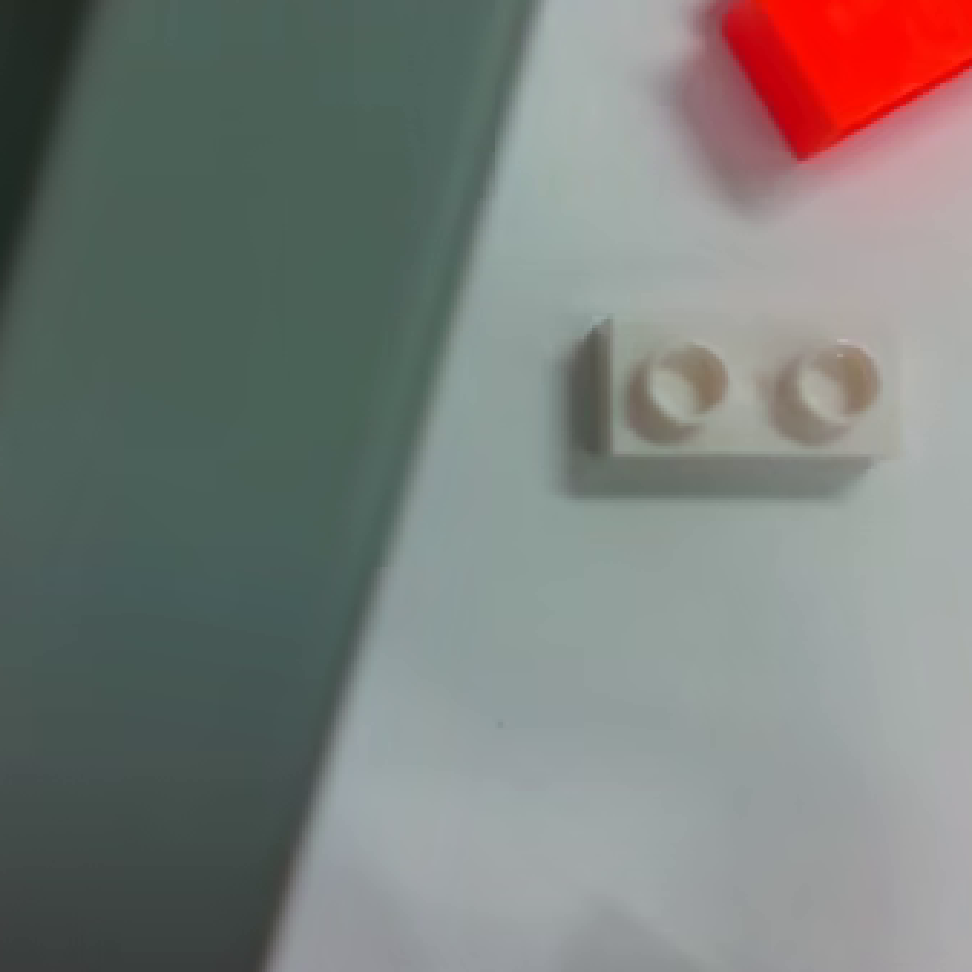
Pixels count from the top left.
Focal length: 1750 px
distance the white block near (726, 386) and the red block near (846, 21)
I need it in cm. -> 4.2 cm
